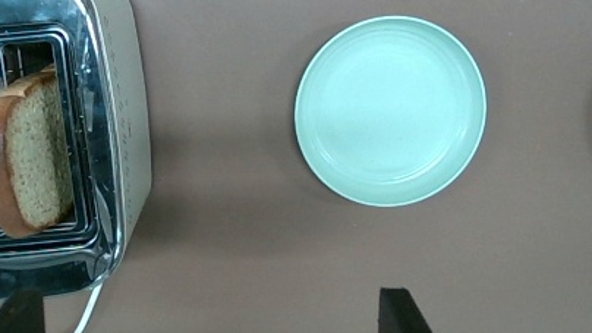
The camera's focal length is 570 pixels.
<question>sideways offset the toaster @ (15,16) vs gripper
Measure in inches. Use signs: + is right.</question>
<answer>-6.0</answer>
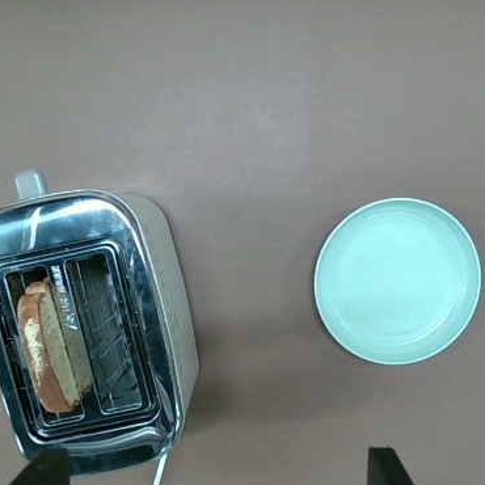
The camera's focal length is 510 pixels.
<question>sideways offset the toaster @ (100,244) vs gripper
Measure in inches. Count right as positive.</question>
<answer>-4.6</answer>
